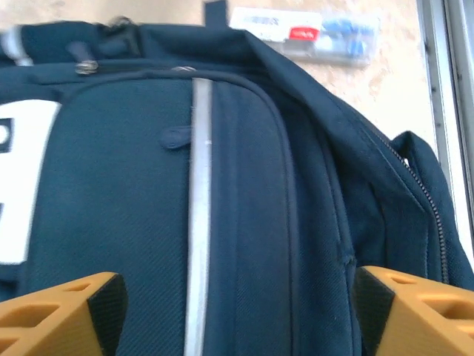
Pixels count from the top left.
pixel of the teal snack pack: Can't see any teal snack pack
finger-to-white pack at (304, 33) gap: 22.2 centimeters
